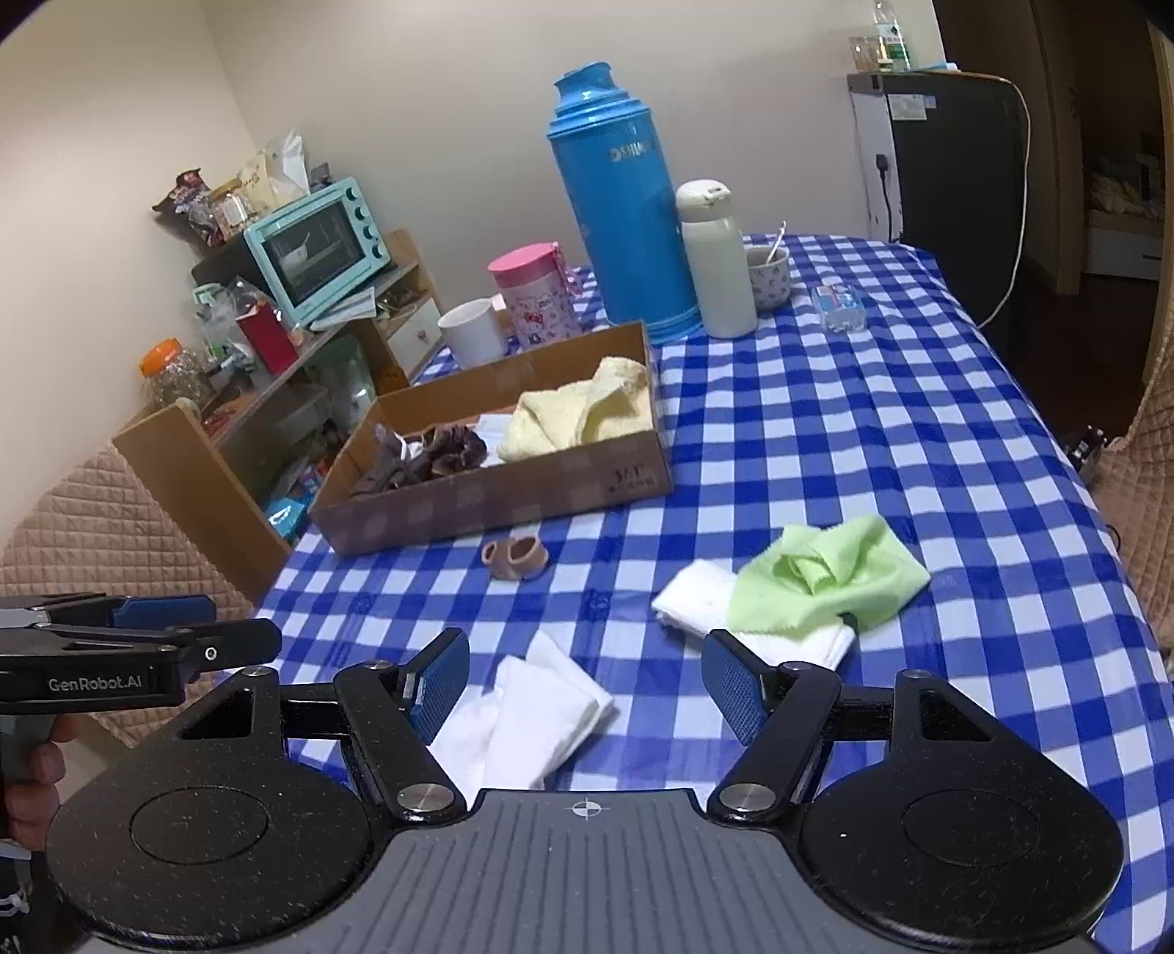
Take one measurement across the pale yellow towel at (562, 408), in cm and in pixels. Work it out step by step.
Physical size ≈ 14.2 cm
Opposite edges: (510, 421), (648, 388)
Apparent size = √((648 - 510)² + (421 - 388)²) = 142 px
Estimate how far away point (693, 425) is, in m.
0.507
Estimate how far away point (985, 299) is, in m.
0.820
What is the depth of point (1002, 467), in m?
0.351
